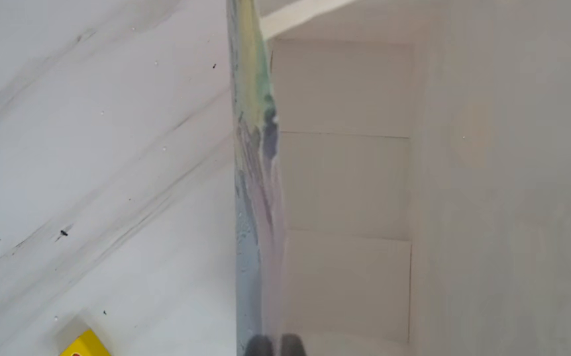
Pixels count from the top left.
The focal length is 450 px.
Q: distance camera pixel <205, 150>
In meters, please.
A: About 0.340 meters
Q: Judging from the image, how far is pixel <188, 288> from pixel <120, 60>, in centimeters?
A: About 17.2 centimeters
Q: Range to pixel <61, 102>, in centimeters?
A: About 34.1 centimeters
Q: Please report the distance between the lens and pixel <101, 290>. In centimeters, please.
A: About 34.2 centimeters
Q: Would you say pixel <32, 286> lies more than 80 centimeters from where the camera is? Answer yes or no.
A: No
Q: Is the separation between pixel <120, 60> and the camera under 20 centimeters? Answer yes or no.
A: No
